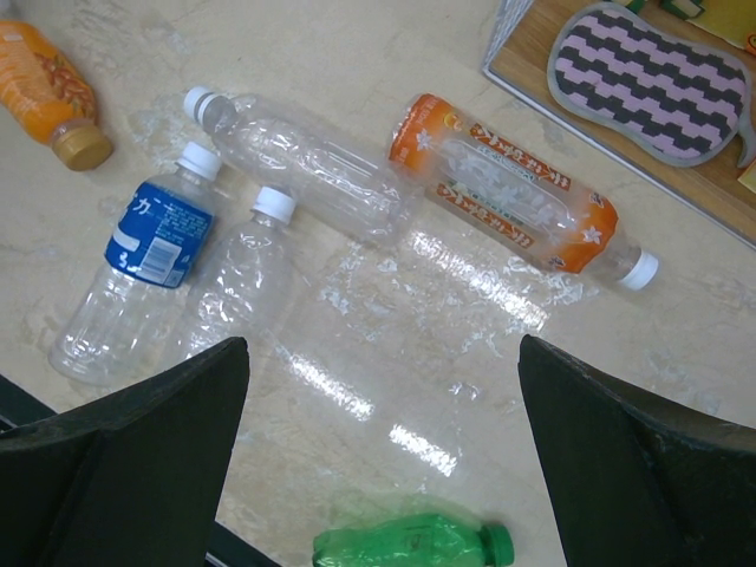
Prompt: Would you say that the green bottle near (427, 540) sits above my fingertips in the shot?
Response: No

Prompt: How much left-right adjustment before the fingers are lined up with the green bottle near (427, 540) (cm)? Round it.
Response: Right 3 cm

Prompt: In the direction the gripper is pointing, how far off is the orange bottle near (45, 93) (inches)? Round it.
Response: 11 in

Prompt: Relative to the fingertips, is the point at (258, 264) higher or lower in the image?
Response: Higher

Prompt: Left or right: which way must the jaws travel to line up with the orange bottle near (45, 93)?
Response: Left

